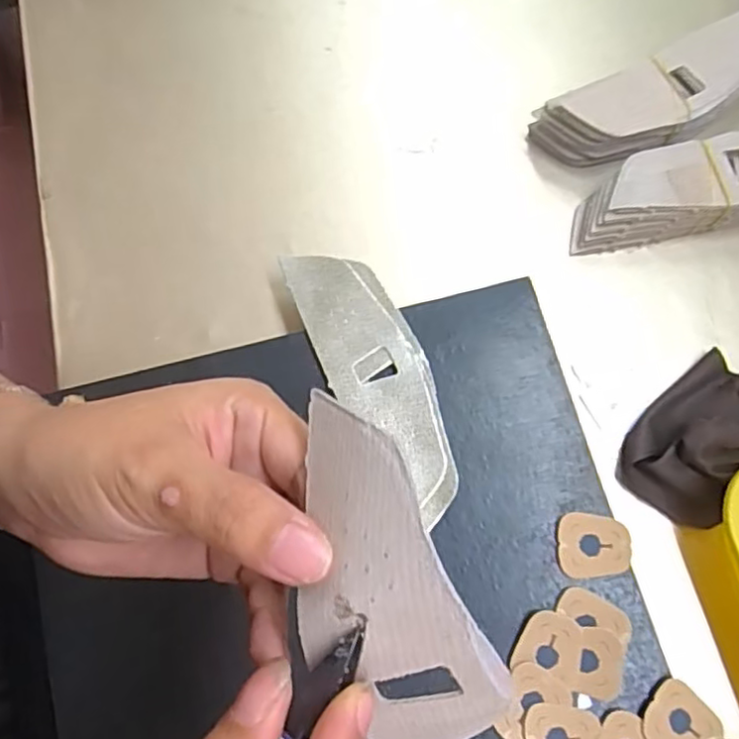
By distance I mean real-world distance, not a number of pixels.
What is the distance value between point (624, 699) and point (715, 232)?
11.48 inches

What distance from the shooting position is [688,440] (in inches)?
14.32

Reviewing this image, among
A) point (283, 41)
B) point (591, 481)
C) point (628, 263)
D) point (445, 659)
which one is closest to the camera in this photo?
point (445, 659)

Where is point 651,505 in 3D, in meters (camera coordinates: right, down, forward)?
(0.165, 0.080, 0.375)

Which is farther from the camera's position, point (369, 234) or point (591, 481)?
point (369, 234)

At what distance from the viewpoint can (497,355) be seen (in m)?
0.371

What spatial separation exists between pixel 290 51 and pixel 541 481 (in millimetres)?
337

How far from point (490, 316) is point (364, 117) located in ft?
0.562

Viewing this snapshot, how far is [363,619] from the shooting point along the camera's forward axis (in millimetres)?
161

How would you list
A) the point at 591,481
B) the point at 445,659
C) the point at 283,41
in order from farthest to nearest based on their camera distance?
1. the point at 283,41
2. the point at 591,481
3. the point at 445,659

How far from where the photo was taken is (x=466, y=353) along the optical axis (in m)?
0.371

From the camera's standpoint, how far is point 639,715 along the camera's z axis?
31.9cm

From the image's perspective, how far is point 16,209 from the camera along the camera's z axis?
1.158 metres

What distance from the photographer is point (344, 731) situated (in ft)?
0.496

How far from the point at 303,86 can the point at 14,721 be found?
41.5 cm

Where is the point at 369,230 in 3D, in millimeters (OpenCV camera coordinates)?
(0, -89, 418)

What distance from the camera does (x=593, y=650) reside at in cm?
32.3

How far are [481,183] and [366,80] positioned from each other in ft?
0.362

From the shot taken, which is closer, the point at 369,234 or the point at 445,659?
the point at 445,659

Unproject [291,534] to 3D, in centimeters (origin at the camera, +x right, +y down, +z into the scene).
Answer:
(-2.0, 4.2, 16.5)

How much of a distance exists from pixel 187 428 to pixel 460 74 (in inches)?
14.20

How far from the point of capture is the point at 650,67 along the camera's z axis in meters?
0.424
